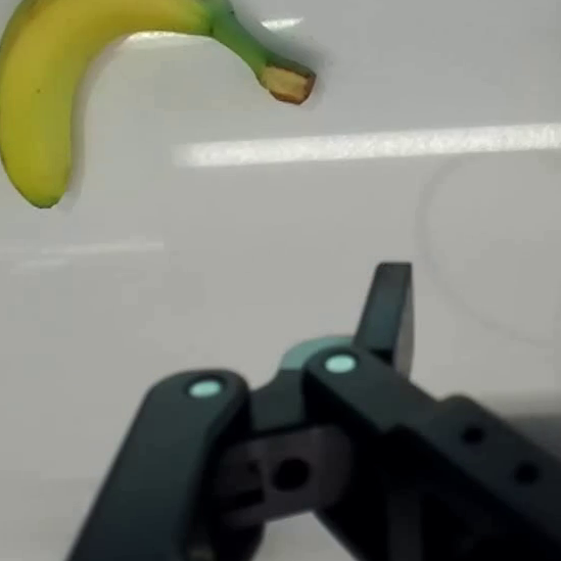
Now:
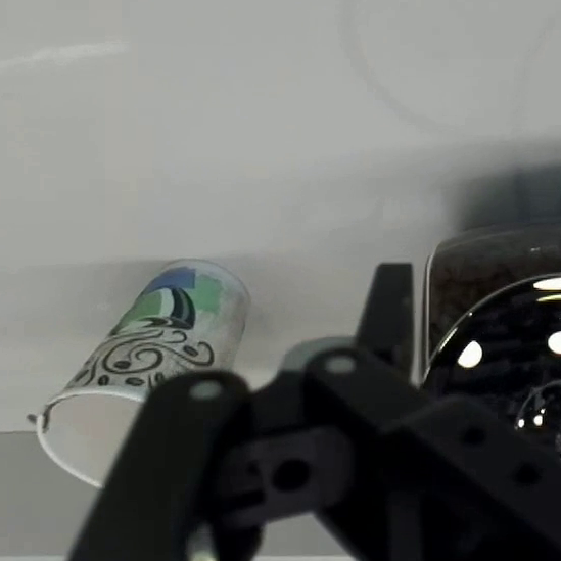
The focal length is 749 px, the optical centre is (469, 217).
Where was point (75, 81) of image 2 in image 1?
[148, 330]
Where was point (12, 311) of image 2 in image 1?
[49, 519]
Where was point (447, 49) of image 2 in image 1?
[442, 322]
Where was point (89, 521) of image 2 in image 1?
on the gripper
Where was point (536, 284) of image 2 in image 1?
hidden
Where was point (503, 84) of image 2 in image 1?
[485, 350]
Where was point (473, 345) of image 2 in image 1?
out of view
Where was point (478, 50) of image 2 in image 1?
[466, 324]
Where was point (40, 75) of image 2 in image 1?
[122, 324]
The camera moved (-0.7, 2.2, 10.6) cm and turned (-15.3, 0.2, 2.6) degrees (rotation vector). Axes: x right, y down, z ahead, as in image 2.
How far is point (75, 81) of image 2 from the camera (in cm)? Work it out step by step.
In image 1: (148, 330)
Lens distortion: small
Corrected for the turn = (148, 330) rotated by (15.3, -0.2, -2.6) degrees = (148, 143)
Shift in x = 148 - 75 = 73 px
Pixels from centre = 148 - 469 = -321 px
Depth = (focal length * move right - pixels from centre * move ahead) / shift = (749 * (-0.7) - (-321) * 10.6) / 73 = (-524.3 - (-3402.6)) / 73 = 2878.3 / 73 = 39.4 cm
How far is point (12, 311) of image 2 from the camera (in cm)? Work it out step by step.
In image 1: (49, 519)
Lens distortion: small
Corrected for the turn = (49, 519) rotated by (15.3, -0.2, -2.6) degrees = (84, 322)
Shift in x = 84 - 12 = 72 px
Pixels from centre = 84 - 469 = -385 px
Depth = (focal length * move right - pixels from centre * move ahead) / shift = (749 * (-0.7) - (-385) * 10.6) / 72 = (-524.3 - (-4081)) / 72 = 3556.7 / 72 = 49.4 cm
